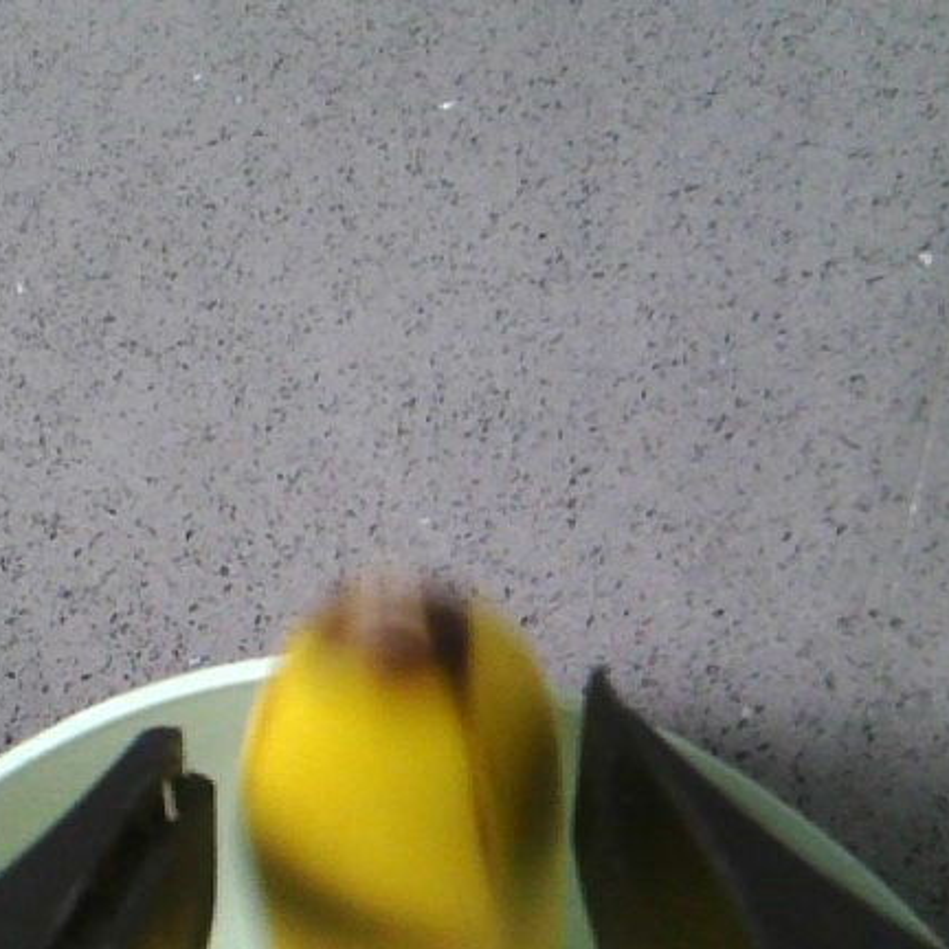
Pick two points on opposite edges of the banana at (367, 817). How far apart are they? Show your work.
Physical size ≈ 3.4 cm
Edges: (247, 817), (561, 817)
Apparent size = 561 - 247 = 314 px
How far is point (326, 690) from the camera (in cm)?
10.7
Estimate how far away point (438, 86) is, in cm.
35.6
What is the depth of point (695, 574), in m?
0.259
